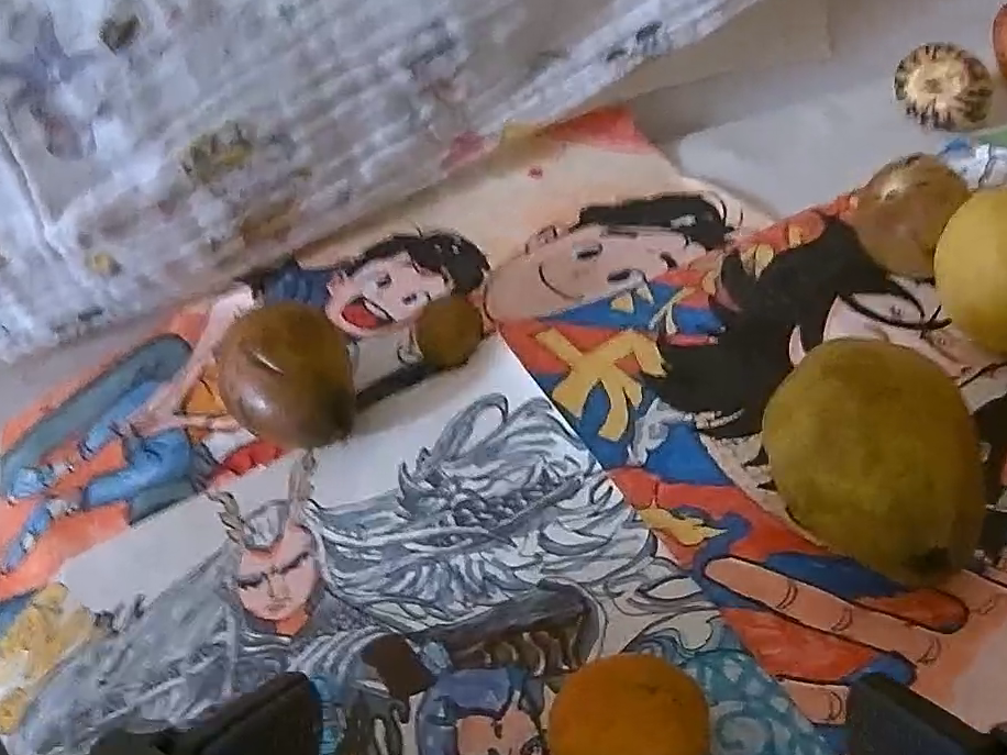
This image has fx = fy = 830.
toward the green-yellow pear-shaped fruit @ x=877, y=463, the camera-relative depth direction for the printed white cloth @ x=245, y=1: closer
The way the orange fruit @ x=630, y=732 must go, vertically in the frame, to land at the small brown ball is up.
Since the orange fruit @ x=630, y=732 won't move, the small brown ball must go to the right in the image to meet it.
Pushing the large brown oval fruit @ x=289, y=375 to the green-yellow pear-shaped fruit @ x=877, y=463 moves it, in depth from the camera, closer
